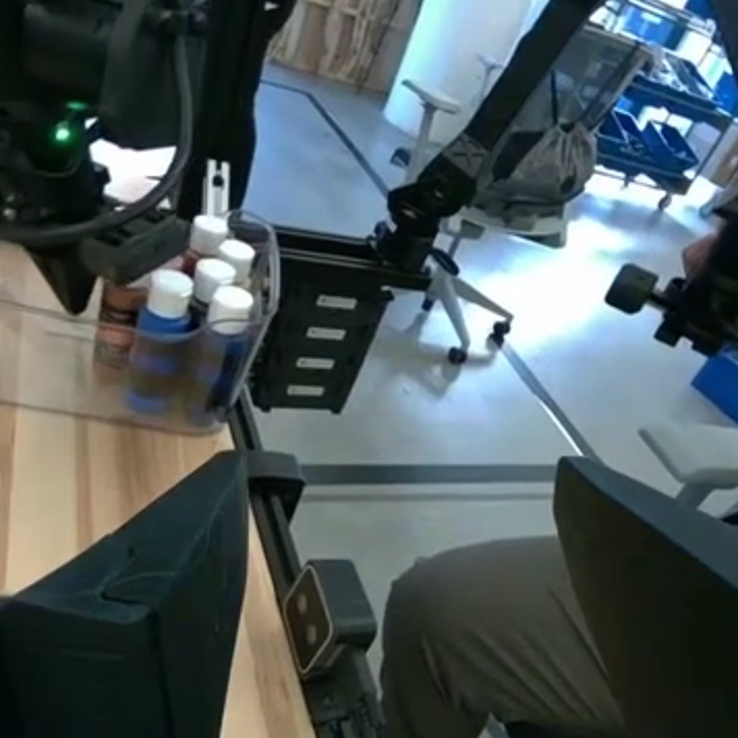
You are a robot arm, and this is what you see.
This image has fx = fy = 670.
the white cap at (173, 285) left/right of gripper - Left
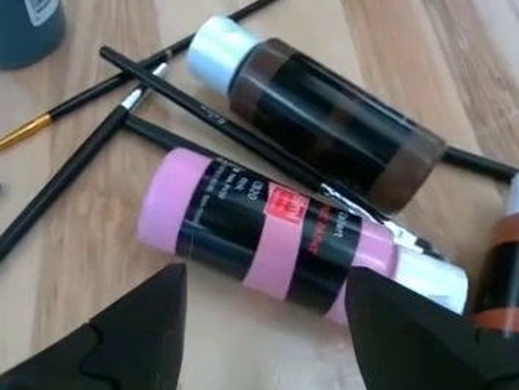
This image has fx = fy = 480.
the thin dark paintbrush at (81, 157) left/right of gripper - Left
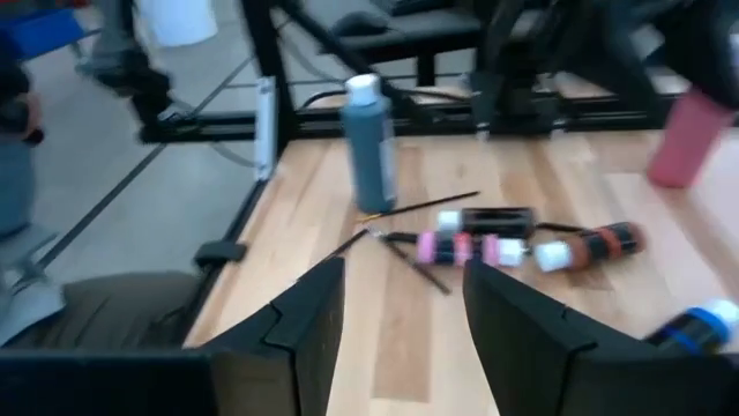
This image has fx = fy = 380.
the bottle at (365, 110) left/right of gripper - Left
